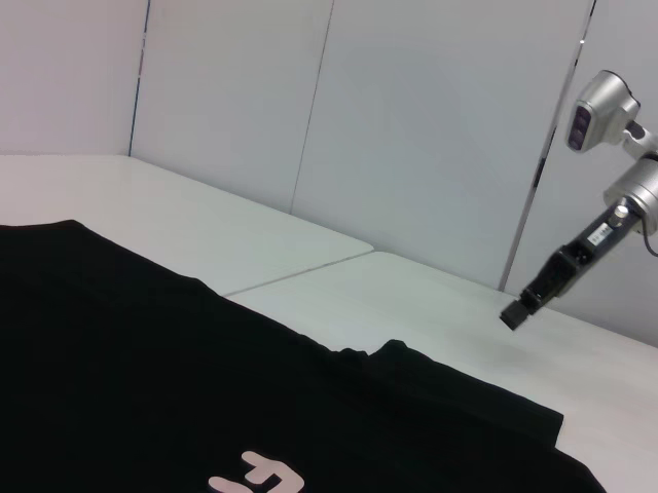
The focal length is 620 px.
[INFO] estimated depth of the point at 375,135: 99.9 centimeters.
[INFO] the point at 616,69 z distance from camera: 82.9 centimeters.
[INFO] lens-to-point at 245,312 distance: 63.1 centimeters.
